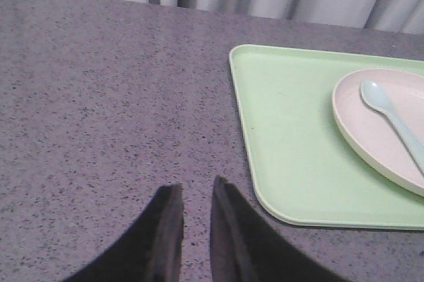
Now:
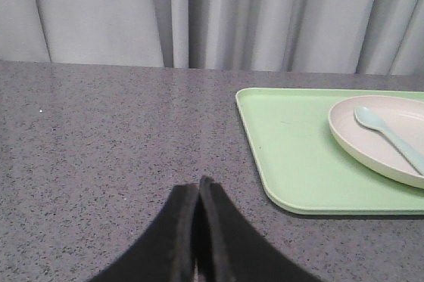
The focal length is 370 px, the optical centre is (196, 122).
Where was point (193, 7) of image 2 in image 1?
out of view
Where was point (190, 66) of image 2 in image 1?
[179, 4]
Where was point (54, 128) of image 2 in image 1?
[14, 86]
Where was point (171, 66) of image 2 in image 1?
[157, 3]
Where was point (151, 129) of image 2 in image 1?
[130, 94]
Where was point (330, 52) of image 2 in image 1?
[341, 1]
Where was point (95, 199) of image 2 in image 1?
[61, 191]
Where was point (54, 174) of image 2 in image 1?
[12, 153]
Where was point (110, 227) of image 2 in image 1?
[76, 233]
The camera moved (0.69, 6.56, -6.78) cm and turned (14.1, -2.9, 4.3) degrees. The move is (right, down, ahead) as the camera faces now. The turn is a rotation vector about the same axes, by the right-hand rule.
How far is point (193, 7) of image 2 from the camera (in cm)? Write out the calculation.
In image 1: out of view, so can't triangulate
Estimated depth ≈ 63.5 cm
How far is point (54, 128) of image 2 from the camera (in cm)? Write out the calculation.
In image 1: (14, 86)
Lens distortion: small
Without the rotation = (14, 86) rotated by (-14.1, 2.9, -4.3) degrees = (36, 190)
Parallax in y = 190 - 128 = 62 px
Pixels from centre = 190 - 122 = 68 px
Depth = (focal length * move down - pixels from centre * move ahead) / parallax = (370 * 6.56 - 68 * (-6.78)) / 62 = (2427.2 - (-461.04)) / 62 = 2888.24 / 62 = 46.6 cm
